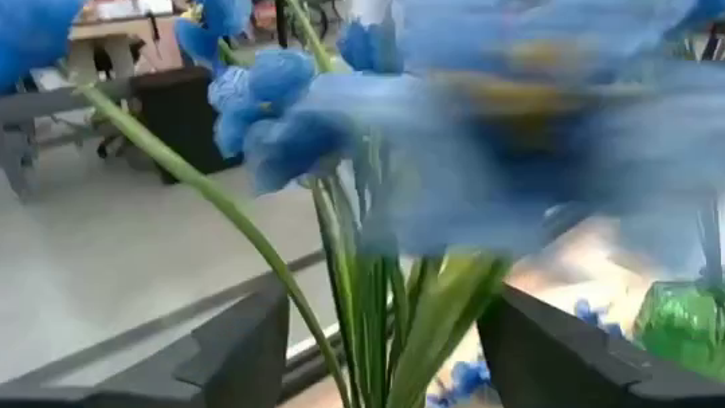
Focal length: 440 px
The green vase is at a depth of 30.3 cm.
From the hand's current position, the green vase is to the right.
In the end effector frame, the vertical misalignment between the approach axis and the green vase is 11.7 cm down.
